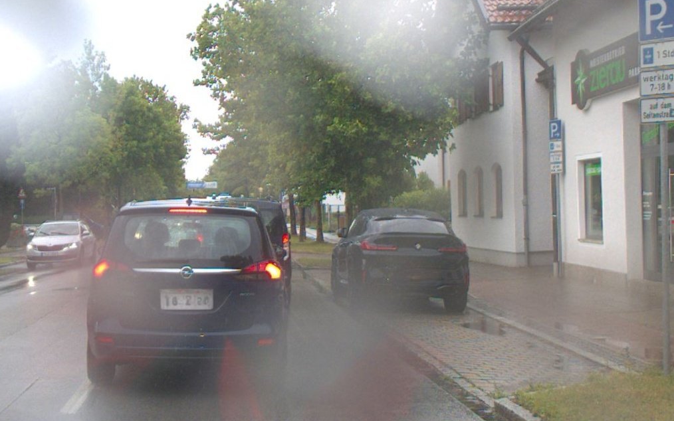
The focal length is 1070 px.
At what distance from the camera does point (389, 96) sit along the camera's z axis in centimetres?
2854

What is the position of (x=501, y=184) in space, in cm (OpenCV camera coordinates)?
(476, -73, 3178)

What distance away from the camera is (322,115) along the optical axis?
1149 inches

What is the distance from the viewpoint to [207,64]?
35396 millimetres

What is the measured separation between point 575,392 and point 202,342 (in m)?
3.01

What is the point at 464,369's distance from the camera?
11.0 meters

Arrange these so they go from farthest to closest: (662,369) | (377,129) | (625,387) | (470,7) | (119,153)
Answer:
(119,153) > (470,7) > (377,129) > (662,369) > (625,387)

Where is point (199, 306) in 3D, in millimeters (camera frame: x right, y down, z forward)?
(-1137, 763, 8860)

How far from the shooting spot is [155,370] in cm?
882

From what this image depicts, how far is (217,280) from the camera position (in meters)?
8.90

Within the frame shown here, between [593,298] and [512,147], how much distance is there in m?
19.6

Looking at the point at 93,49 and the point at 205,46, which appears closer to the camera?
the point at 205,46

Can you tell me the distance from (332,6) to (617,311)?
23677mm

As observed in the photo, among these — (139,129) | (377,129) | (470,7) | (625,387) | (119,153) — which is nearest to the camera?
(625,387)

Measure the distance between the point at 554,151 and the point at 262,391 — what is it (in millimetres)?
16571

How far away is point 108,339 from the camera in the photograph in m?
8.81

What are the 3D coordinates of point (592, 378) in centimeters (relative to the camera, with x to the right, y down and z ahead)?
(234, 148, 1015)

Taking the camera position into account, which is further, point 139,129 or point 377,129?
point 139,129

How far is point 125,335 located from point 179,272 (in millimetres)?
670

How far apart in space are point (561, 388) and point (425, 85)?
65.9 feet

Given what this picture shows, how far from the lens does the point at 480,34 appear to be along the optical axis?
31461mm

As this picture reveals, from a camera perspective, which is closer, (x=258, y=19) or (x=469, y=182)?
(x=258, y=19)

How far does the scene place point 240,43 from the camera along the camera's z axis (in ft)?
93.5
